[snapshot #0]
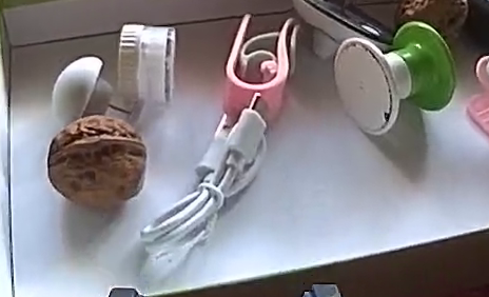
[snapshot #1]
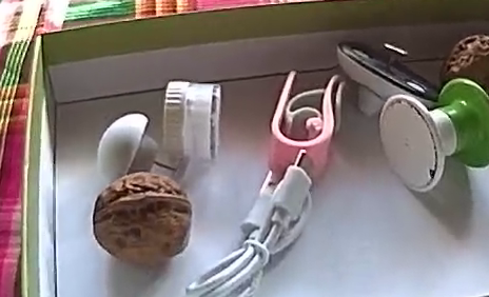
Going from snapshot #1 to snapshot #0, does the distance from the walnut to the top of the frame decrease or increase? Decrease
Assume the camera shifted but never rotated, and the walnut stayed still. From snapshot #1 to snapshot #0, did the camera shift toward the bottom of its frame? Yes
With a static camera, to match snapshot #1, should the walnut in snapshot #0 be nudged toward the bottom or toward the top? Toward the bottom
